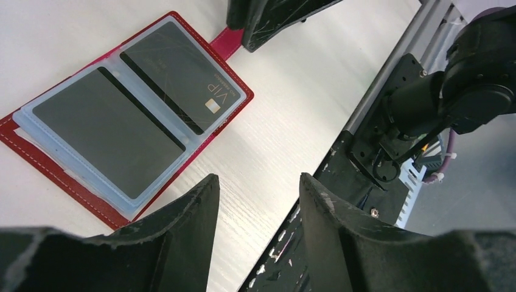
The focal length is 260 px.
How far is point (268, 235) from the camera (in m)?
0.232
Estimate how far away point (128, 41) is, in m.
0.207
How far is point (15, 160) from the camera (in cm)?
16.6
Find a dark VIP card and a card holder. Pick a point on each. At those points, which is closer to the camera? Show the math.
Dark VIP card: pixel (163, 58), depth ≈ 21.1 cm
Card holder: pixel (124, 121), depth ≈ 18.9 cm
Comparison: 18.9 < 21.1
Closer: card holder
